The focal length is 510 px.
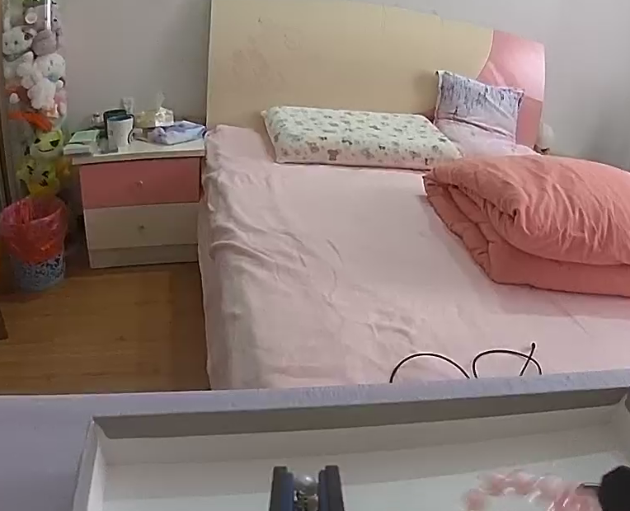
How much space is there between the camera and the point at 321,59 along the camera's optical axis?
1917 mm

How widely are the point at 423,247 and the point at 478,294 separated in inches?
8.35

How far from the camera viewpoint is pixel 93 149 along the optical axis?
165.4 cm

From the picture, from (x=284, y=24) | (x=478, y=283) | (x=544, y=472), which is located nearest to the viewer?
(x=544, y=472)

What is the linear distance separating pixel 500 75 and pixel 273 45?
3.281 feet

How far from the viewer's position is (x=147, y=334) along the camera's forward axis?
4.893 feet

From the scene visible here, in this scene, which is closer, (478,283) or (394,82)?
(478,283)

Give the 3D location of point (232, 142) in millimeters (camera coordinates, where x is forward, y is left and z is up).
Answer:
(1779, 291, 413)

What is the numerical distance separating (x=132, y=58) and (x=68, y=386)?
50.01 inches

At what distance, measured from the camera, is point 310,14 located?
72.36 inches

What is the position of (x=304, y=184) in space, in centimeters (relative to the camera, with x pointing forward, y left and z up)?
(148.6, 2.9, 21.1)

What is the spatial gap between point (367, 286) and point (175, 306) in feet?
2.757

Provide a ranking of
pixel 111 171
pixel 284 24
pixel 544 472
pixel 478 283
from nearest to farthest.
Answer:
pixel 544 472 → pixel 478 283 → pixel 111 171 → pixel 284 24

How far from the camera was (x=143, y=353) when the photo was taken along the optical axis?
1.403 m

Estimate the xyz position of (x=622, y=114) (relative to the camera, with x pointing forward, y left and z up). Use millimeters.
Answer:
(2370, -1669, 862)

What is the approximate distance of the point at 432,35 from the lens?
1.960 meters

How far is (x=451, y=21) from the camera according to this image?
6.410 feet

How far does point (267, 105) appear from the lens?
1.950m

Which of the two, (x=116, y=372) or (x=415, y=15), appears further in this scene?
(x=415, y=15)

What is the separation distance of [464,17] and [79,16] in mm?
1567

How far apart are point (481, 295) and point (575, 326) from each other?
0.726 feet

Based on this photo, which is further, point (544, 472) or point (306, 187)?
point (306, 187)

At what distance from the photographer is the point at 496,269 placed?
3.661ft
